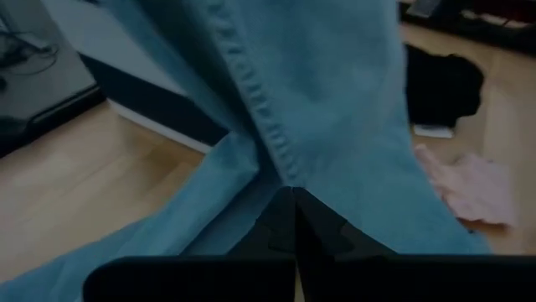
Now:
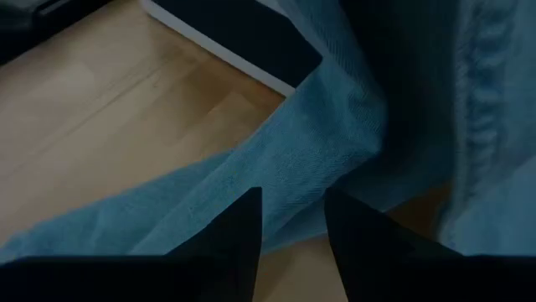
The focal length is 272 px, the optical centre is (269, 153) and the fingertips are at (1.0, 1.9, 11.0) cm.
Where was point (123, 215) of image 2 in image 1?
[83, 262]
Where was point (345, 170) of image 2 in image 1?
[239, 186]
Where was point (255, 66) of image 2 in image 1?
[195, 140]
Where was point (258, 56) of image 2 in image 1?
[196, 133]
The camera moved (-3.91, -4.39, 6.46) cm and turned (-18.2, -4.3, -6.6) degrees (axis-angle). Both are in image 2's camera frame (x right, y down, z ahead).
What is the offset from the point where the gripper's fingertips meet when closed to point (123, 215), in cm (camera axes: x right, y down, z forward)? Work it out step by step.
In image 1: (83, 262)
Lens distortion: small
Corrected for the turn = (83, 262) rotated by (18.2, 4.3, 6.6) degrees = (116, 150)
Shift in y = 150 - 215 = -65 px
Pixels from centre = 150 - 153 = -3 px
Depth = (focal length · move down - pixels from centre · move ahead) / shift = (272 · (-4.39) - (-3) · 6.46) / (-65) = (-1194.08 - (-19.38)) / (-65) = -1174.7 / (-65) = 18.1 cm
Right of the camera = (x - centre x) · depth / focal length = (123 - 269) · 18.1 / 272 = -9.7 cm
Down from the camera = (y - centre y) · depth / focal length = (215 - 153) · 18.1 / 272 = 4.1 cm
From the fingertips = (right, down, depth) - fingertips = (-9.7, 4.1, 18.1) - (1.0, 1.9, 11.0) = (-10.7, 2.2, 7.1) cm
Between the fingers? no
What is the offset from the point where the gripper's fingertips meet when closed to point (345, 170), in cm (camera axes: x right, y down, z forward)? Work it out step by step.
In image 1: (239, 186)
Lens distortion: small
Corrected for the turn = (239, 186) rotated by (18.2, 4.3, 6.6) degrees = (261, 96)
Shift in x = 261 - 345 = -84 px
Pixels from centre = 261 - 269 = -8 px
Depth = (focal length · move right - pixels from centre · move ahead) / shift = (272 · (-3.91) - (-8) · 6.46) / (-84) = (-1063.52 - (-51.68)) / (-84) = -1011.84 / (-84) = 12.0 cm
Right of the camera = (x - centre x) · depth / focal length = (345 - 269) · 12.0 / 272 = 3.4 cm
Down from the camera = (y - centre y) · depth / focal length = (170 - 153) · 12.0 / 272 = 0.8 cm
From the fingertips = (right, down, depth) - fingertips = (3.4, 0.8, 12.0) - (1.0, 1.9, 11.0) = (2.4, -1.1, 1.0) cm
Between the fingers? maybe
